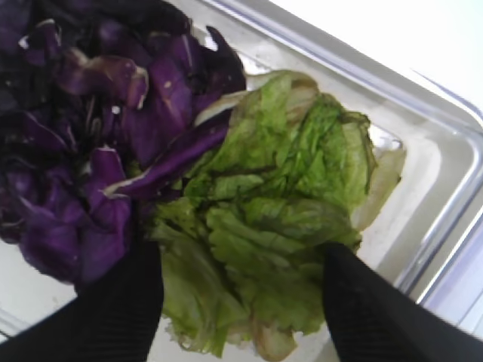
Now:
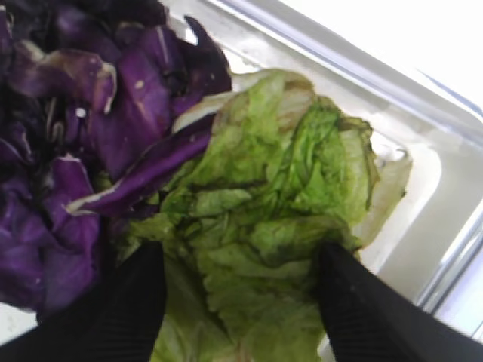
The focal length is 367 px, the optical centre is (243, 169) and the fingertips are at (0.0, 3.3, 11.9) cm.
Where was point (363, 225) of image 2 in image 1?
[362, 209]
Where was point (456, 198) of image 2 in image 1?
[448, 183]
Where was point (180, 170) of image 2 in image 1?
[201, 159]
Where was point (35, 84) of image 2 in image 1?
[79, 85]
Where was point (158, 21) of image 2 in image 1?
[183, 31]
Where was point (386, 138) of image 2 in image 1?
[383, 130]
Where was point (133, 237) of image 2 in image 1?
[159, 218]
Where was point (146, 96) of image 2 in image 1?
[173, 94]
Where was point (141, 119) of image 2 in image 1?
[168, 114]
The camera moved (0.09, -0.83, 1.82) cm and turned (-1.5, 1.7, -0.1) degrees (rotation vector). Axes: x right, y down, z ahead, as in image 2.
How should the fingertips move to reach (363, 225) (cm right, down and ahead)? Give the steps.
In image 1: (362, 209)
Lens distortion: small
Without the rotation = (362, 209) rotated by (1.5, -1.7, 0.1) degrees = (350, 199)
Shift in y = 199 - 225 = -26 px
Pixels from centre = 199 - 169 = 30 px
Depth = (focal length * move down - pixels from centre * move ahead) / shift = (367 * (-0.83) - 30 * 1.82) / (-26) = (-304.61 - 54.6) / (-26) = -359.21 / (-26) = 13.8 cm
Right of the camera = (x - centre x) * depth / focal length = (363 - 243) * 13.8 / 367 = 4.5 cm
Down from the camera = (y - centre y) * depth / focal length = (225 - 169) * 13.8 / 367 = 2.1 cm
From the fingertips = (right, down, depth) - fingertips = (4.5, 2.1, 13.8) - (0.0, 3.3, 11.9) = (4.5, -1.2, 1.9) cm
If I closed now, would that point be between the fingertips? no
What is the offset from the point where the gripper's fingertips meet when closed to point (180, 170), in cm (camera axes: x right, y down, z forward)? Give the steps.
In image 1: (201, 159)
Lens distortion: small
Without the rotation = (201, 159) rotated by (1.5, -1.7, 0.1) degrees = (190, 149)
Shift in y = 149 - 170 = -21 px
Pixels from centre = 149 - 169 = -20 px
Depth = (focal length * move down - pixels from centre * move ahead) / shift = (367 * (-0.83) - (-20) * 1.82) / (-21) = (-304.61 - (-36.4)) / (-21) = -268.21 / (-21) = 12.8 cm
Right of the camera = (x - centre x) * depth / focal length = (180 - 243) * 12.8 / 367 = -2.2 cm
Down from the camera = (y - centre y) * depth / focal length = (170 - 169) * 12.8 / 367 = 0.0 cm
From the fingertips = (right, down, depth) - fingertips = (-2.2, 0.0, 12.8) - (0.0, 3.3, 11.9) = (-2.2, -3.3, 0.9) cm
If I closed now, would that point be between the fingertips? no
